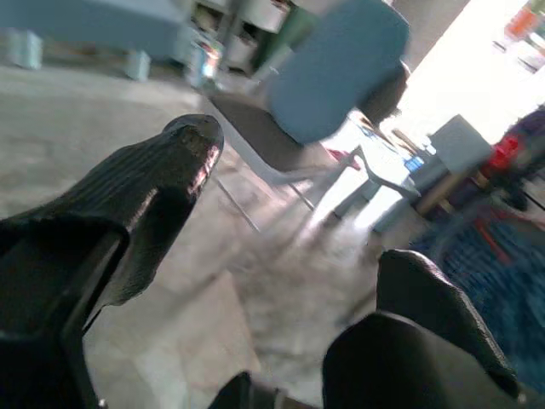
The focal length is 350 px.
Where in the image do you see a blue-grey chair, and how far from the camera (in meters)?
(341, 69), 0.948 meters

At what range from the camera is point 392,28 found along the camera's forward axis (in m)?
0.865

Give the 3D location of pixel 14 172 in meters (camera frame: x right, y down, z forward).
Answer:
(-0.681, -0.074, 0.908)

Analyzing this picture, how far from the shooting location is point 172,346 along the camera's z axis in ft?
2.890

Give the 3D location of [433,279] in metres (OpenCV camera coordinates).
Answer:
(0.042, 0.021, 0.090)

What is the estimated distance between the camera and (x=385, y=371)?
0.063 m

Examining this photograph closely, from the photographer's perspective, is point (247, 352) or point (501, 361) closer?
point (501, 361)

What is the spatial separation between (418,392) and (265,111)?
975mm

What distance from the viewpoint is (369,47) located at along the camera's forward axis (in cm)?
90.0

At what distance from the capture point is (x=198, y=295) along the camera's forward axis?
0.994 m

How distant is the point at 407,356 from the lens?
6.2 centimetres

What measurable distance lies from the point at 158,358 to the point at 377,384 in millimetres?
924

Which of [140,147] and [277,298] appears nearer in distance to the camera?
[140,147]

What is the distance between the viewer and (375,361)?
0.064m

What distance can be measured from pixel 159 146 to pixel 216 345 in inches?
35.48

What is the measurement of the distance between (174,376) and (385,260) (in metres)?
0.872

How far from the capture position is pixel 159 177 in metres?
0.063
